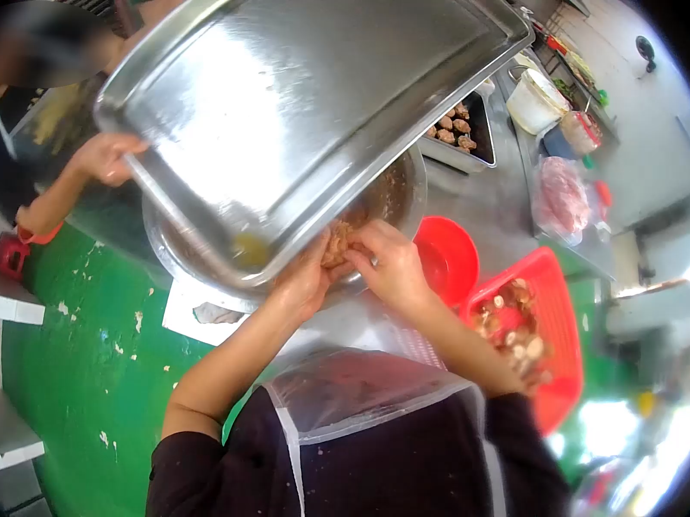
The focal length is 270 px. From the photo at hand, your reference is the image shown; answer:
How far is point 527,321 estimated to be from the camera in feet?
2.059

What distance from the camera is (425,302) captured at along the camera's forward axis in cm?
29.8

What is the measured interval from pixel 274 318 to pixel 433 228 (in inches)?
16.50

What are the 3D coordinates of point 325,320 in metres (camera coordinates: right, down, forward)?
(-0.043, 0.136, 0.565)

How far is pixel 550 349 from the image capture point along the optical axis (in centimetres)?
58.4

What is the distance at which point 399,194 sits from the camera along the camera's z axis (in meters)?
0.500

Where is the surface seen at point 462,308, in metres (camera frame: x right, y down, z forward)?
(0.221, 0.092, 0.456)

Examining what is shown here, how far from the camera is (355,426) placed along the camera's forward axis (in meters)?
0.190

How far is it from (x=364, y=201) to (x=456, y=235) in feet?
0.735

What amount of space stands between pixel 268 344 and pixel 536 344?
75.1 centimetres

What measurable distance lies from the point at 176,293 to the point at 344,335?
39.2 centimetres

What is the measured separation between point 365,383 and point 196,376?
19.6cm

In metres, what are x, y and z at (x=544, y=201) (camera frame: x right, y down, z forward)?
(0.666, -0.196, 0.680)

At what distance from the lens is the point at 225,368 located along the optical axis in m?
0.263

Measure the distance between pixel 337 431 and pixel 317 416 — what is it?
25mm

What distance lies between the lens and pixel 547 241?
29.40 inches

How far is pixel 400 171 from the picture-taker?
0.503 m

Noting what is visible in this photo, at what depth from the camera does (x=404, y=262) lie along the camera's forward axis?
283mm

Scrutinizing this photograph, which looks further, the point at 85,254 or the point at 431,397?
the point at 85,254
